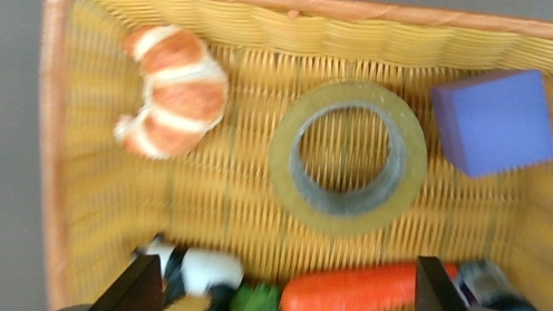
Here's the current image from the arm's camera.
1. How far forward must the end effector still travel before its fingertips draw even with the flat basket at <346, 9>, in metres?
0.128 metres or so.
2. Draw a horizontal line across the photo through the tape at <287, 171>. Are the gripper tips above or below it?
In the photo, the gripper tips are below the tape at <287, 171>.
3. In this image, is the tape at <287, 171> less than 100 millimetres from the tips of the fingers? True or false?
False.
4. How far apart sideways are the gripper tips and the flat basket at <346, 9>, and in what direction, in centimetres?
3.0 centimetres right to line up with the flat basket at <346, 9>.
